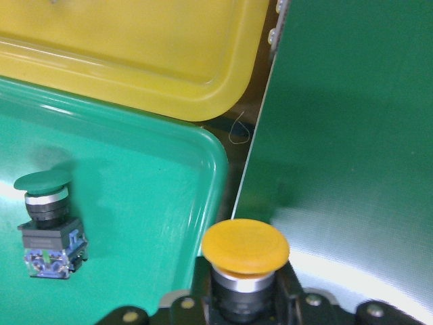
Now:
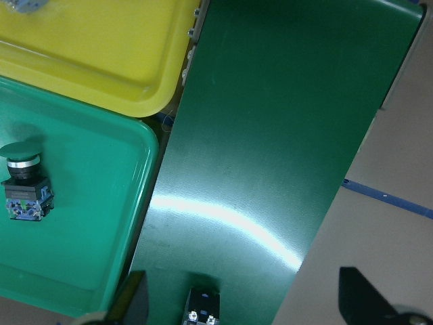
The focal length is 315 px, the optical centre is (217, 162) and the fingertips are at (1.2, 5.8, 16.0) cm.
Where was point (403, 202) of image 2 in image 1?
out of view
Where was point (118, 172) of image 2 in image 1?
[170, 207]
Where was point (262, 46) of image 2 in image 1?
out of view
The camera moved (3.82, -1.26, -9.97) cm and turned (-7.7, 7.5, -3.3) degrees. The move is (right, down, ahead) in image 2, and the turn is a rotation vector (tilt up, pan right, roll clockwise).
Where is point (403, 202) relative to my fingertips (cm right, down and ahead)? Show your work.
Same point in image 1: out of view, so can't triangulate
Estimated depth ≈ 34.7 cm
Right of the camera = (x − centre x) × depth / focal length = (403 − 217) × 34.7 / 315 = 20.5 cm
Down from the camera = (y − centre y) × depth / focal length = (202 − 162) × 34.7 / 315 = 4.4 cm
Offset = (right, down, depth) − fingertips = (20.5, 4.4, 34.7) − (1.2, 5.8, 16.0) = (19.3, -1.4, 18.7) cm
If I closed now, would that point be between the fingertips? no
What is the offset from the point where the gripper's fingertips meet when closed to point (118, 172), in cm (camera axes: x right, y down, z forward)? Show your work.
Same point in image 1: (170, 207)
Lens distortion: small, but the parallax is too slight for a reliable depth
Estimated depth ≈ 33.9 cm
Right of the camera = (x − centre x) × depth / focal length = (118 − 217) × 33.9 / 315 = -10.7 cm
Down from the camera = (y − centre y) × depth / focal length = (172 − 162) × 33.9 / 315 = 1.1 cm
Offset = (right, down, depth) − fingertips = (-10.7, 1.1, 33.9) − (1.2, 5.8, 16.0) = (-11.9, -4.7, 17.9) cm
If I closed now, would that point be between the fingertips? no
